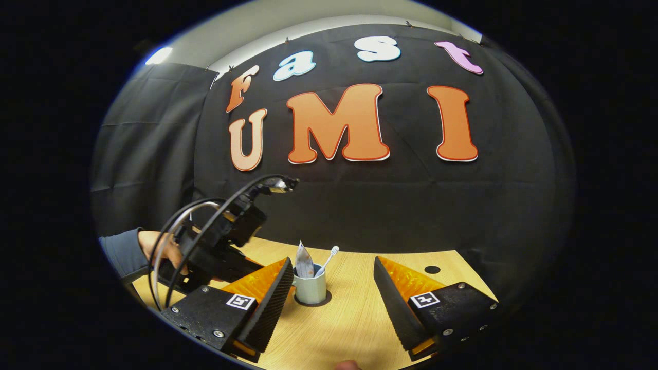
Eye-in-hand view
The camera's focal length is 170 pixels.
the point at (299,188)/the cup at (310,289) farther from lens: The point at (299,188)
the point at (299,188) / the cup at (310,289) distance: 15.8 inches
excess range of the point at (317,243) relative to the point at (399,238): 5.0 inches
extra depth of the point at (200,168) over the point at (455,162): 15.0 inches
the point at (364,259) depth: 20.8 inches
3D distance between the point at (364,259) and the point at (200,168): 40.9 inches
